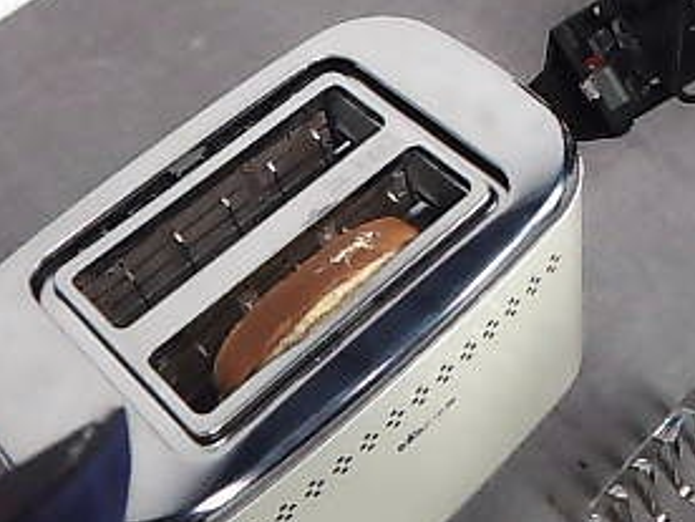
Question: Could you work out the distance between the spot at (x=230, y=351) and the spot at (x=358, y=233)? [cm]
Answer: 7.0 centimetres

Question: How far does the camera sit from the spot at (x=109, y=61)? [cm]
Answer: 79.2 centimetres

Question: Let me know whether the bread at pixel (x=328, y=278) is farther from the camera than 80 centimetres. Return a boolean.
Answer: false

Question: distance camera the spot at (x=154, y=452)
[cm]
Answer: 41.5 centimetres

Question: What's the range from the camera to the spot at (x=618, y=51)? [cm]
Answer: 58.7 centimetres

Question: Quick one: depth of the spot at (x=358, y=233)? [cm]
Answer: 45.9 centimetres

